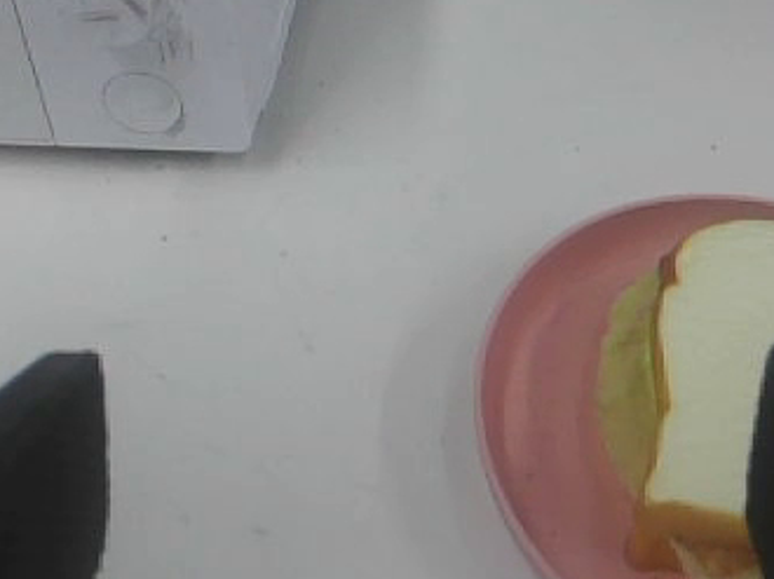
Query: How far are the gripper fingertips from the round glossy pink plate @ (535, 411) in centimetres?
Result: Close to 33.9 cm.
